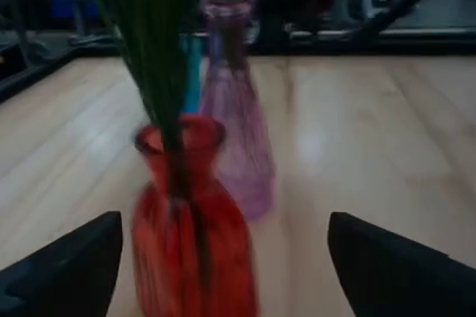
Q1. A caption banner slides in from one edge of the photo. From which edge, top or bottom, must it come to cover the red vase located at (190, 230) before the pink vase framed ahead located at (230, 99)?
a) bottom
b) top
A1. a

Q2. If you slide a card upward over the picture from the bottom, which of the red vase or the pink vase framed ahead disappears sooner?
a) the pink vase framed ahead
b) the red vase
A2. b

Q3. Suppose a radar at the camera lens pinged once. Would the echo off the red vase arrive before the echo off the pink vase framed ahead?
a) no
b) yes
A3. b

